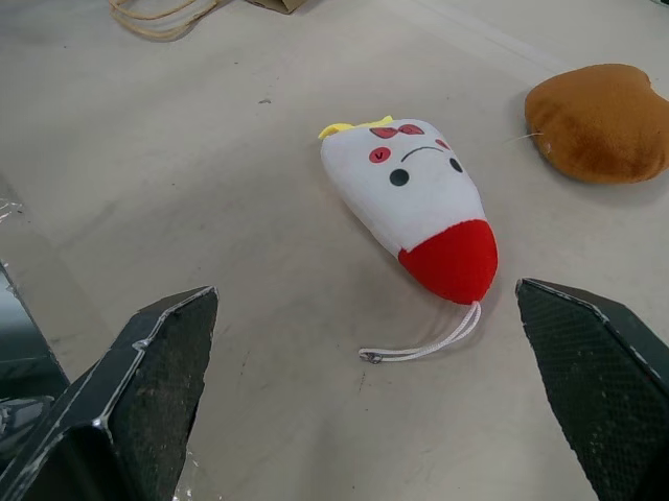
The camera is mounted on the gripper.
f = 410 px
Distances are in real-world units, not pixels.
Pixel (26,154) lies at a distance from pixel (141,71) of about 9.8 cm.
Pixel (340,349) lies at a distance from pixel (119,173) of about 16.7 cm.
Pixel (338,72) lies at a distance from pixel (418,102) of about 6.4 cm.
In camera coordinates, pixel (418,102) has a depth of 27.7 cm.
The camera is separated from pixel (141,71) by 29.4 cm.
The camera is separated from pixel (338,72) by 29.7 cm.
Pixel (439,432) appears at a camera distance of 16.1 cm.
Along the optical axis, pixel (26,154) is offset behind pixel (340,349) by 6.7 cm.
